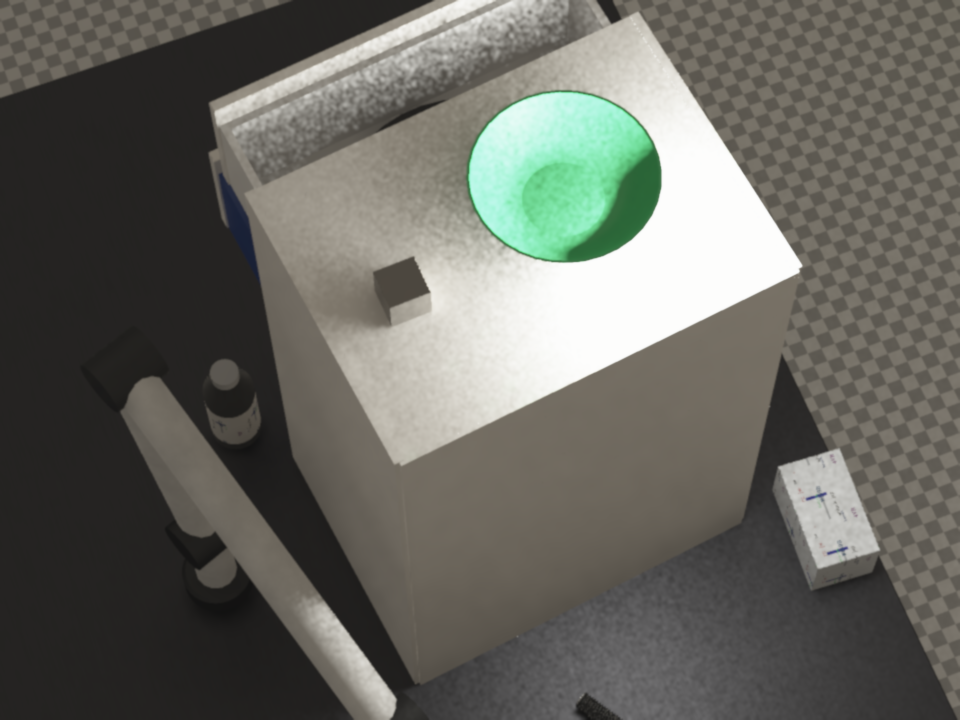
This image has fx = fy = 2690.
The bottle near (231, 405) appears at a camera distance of 2.86 m.
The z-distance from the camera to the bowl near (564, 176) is 2.39 m.
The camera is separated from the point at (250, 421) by 2.91 m.
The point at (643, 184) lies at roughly 2.36 m from the camera.
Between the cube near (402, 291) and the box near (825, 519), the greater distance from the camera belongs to the box.
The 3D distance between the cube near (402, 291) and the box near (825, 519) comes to 0.73 m.
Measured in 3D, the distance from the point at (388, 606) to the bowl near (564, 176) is 0.58 m.
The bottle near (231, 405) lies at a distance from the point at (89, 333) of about 0.25 m.
